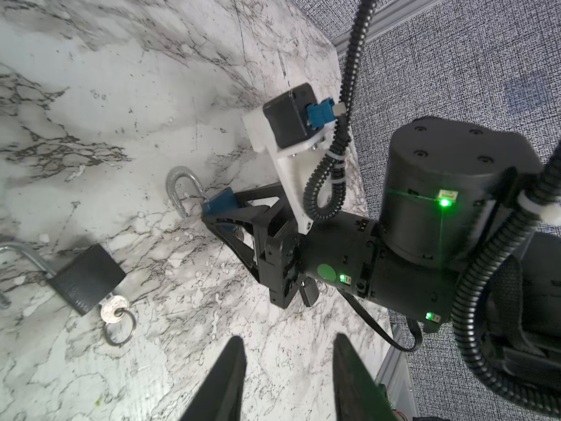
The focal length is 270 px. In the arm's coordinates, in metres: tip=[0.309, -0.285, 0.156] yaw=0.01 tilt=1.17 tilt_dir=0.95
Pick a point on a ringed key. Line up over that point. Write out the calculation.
Ringed key: at (114, 311)
Where the gripper would land: (99, 333)
Offset right in the image ≈ 0.004 m
Offset up in the image ≈ 0.012 m
Image right, in the arm's axes = (cos(yaw), sin(yaw)) = (cos(0.01), sin(0.01)) = (1.000, 0.010)
Image up, in the arm's axes = (-sin(yaw), cos(yaw)) = (-0.010, 1.000)
Move = offset right · image right + offset up · image up = 0.004 · (1.000, 0.010) + 0.012 · (-0.010, 1.000) = (0.004, 0.012) m
Goal = tip + move = (0.309, -0.285) + (0.004, 0.012) = (0.313, -0.273) m
Length of the move = √(0.004² + 0.012²) = 0.013 m
Lined up before the move (within 0.02 m)? 0.013 < 0.02, so yes
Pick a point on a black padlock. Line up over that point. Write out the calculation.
Black padlock: at (88, 279)
Where the gripper would land: (99, 333)
Offset right in the image ≈ -0.018 m
Offset up in the image ≈ 0.029 m
Image right, in the arm's axes = (cos(yaw), sin(yaw)) = (cos(0.01), sin(0.01)) = (1.000, 0.010)
Image up, in the arm's axes = (-sin(yaw), cos(yaw)) = (-0.010, 1.000)
Move = offset right · image right + offset up · image up = -0.018 · (1.000, 0.010) + 0.029 · (-0.010, 1.000) = (-0.018, 0.029) m
Goal = tip + move = (0.309, -0.285) + (-0.018, 0.029) = (0.291, -0.256) m
Length of the move = √((-0.018)² + 0.029²) = 0.034 m
Lined up before the move (within 0.02 m)? 0.034 ≥ 0.02, so no
